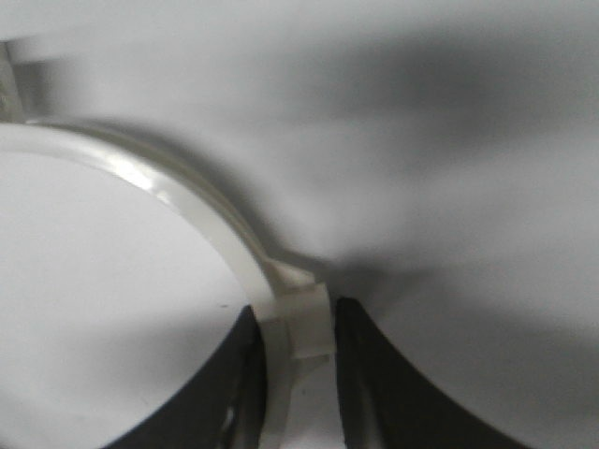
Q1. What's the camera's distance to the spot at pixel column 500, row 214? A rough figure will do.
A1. ~12 cm

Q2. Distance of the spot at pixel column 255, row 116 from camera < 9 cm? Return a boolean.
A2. false

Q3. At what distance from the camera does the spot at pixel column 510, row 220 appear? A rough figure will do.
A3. ~12 cm

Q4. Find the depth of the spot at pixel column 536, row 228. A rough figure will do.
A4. ~12 cm

